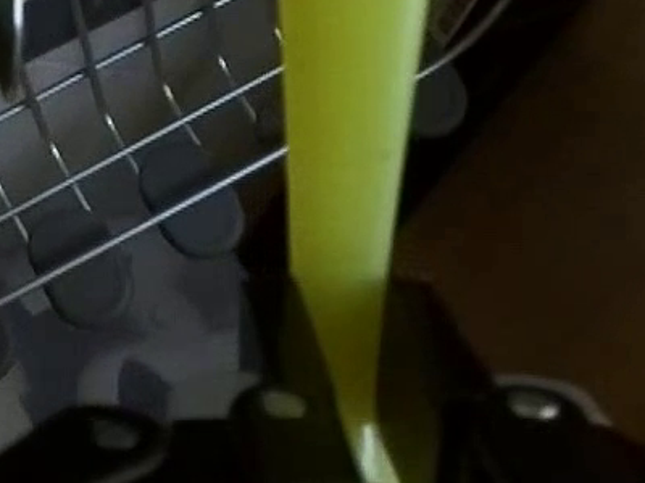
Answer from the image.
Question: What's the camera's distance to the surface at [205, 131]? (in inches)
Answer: 21.2 inches

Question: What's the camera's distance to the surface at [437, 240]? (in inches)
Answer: 42.7 inches

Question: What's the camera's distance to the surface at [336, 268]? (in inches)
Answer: 6.1 inches

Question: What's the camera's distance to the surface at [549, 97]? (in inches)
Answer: 33.0 inches

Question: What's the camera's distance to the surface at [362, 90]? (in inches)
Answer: 5.5 inches

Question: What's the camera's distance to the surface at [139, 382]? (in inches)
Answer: 26.4 inches

